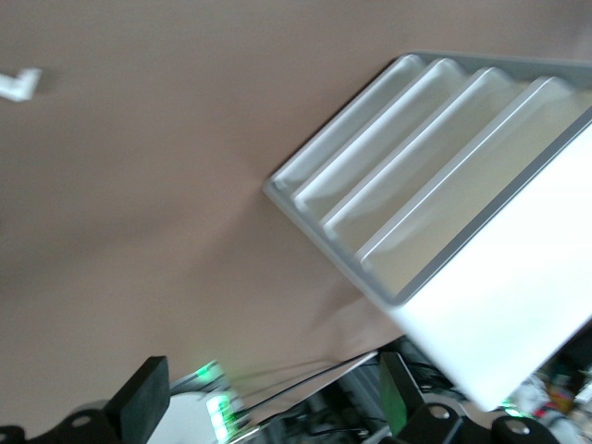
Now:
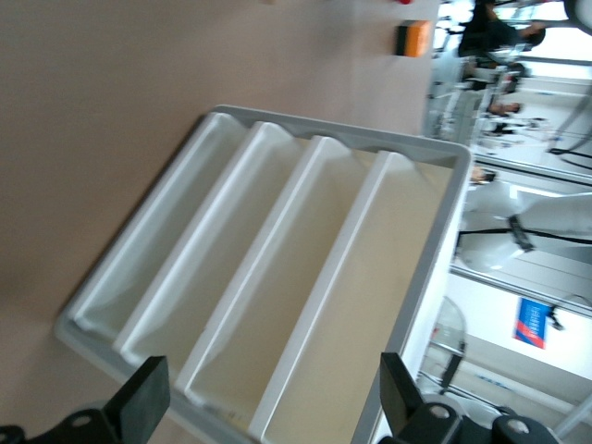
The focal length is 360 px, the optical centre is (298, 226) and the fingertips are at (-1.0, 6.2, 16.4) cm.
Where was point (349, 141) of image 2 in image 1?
[513, 70]
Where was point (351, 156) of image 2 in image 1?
[512, 84]
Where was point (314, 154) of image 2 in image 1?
[475, 79]
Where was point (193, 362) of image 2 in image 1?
[335, 210]
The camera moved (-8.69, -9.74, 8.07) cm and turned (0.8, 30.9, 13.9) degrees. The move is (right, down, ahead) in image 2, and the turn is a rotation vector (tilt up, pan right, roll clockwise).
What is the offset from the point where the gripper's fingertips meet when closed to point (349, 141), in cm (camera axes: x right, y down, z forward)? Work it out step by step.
Match in image 1: (513, 70)
Lens distortion: small
With the camera's turn undone = (513, 70) rotated by (-0.8, -30.9, -13.9) degrees = (263, 75)
Disparity in x = 263 - 349 = -86 px
Pixels from centre = 263 - 298 = -35 px
Depth = (focal length · move right - pixels from centre · move ahead) / disparity = (360 · (-8.69) - (-35) · 8.07) / (-86) = (-3128.4 - (-282.45)) / (-86) = -2845.95 / (-86) = 33.1 cm
Right of the camera = (x - centre x) · depth / focal length = (349 - 298) · 33.1 / 360 = 4.7 cm
Down from the camera = (y - centre y) · depth / focal length = (141 - 226) · 33.1 / 360 = -7.8 cm
From the fingertips = (right, down, depth) - fingertips = (4.7, -7.8, 33.1) - (-1.0, 6.2, 16.4) = (5.7, -14.0, 16.7) cm
Between the fingers? no
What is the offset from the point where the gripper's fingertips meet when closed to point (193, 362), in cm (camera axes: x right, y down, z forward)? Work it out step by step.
Match in image 1: (335, 210)
Lens distortion: small
With the camera's turn undone = (335, 210) rotated by (-0.8, -30.9, -13.9) degrees = (127, 230)
Disparity in y = 230 - 362 = -132 px
Pixels from centre = 230 - 226 = 4 px
Depth = (focal length · move down - pixels from centre · move ahead) / disparity = (360 · (-9.74) - 4 · 8.07) / (-132) = (-3506.4 - 32.28) / (-132) = -3538.68 / (-132) = 26.8 cm
Right of the camera = (x - centre x) · depth / focal length = (193 - 298) · 26.8 / 360 = -7.8 cm
Down from the camera = (y - centre y) · depth / focal length = (362 - 226) · 26.8 / 360 = 10.1 cm
From the fingertips = (right, down, depth) - fingertips = (-7.8, 10.1, 26.8) - (-1.0, 6.2, 16.4) = (-6.8, 3.9, 10.4) cm
Between the fingers? no
